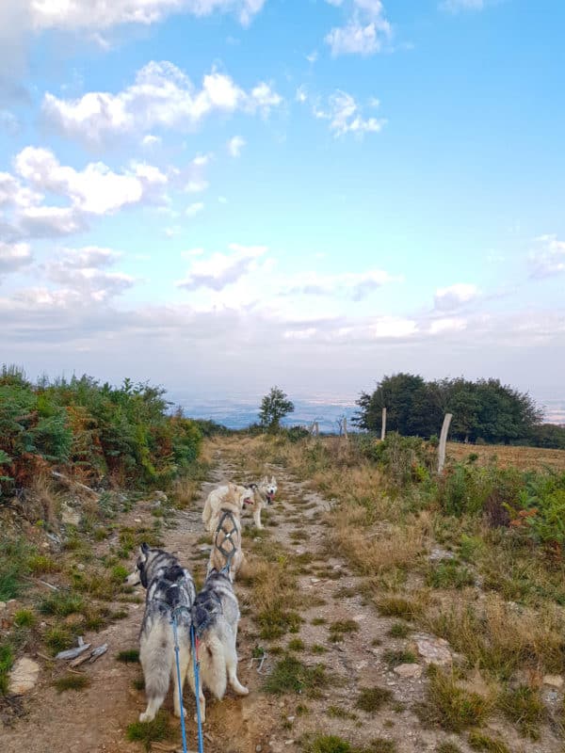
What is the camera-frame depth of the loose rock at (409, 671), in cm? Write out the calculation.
Opposite edges: (393, 670), (421, 670)
Physical size parallel to the image plane ≈ 29.2 cm
Size in the image = 421 − 393 = 28 px
Focal length ≈ 450 px
Depth = focal length × physical size / size in the image = 450 × 29.2 / 28 = 469.3 cm
